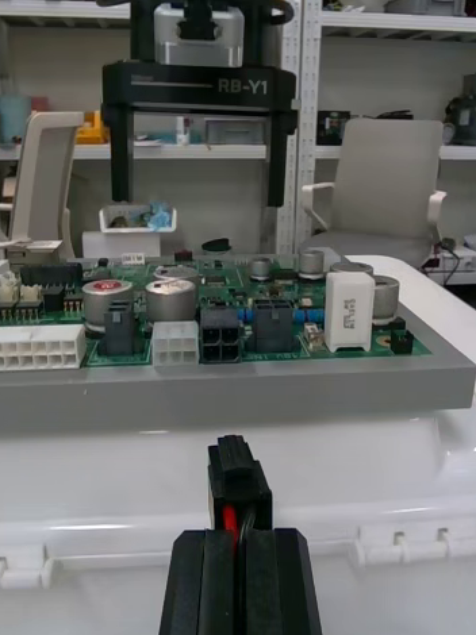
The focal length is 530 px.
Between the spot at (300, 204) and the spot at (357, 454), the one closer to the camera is the spot at (357, 454).
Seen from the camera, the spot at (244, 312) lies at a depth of 20.8 cm.
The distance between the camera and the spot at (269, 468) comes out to 18.1 cm.
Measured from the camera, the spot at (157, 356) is 17.1 cm away.
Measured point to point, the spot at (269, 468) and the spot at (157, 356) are 5.4 cm apart.
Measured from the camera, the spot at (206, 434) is 17.9 cm away.
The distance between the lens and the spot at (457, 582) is 20.0 cm.
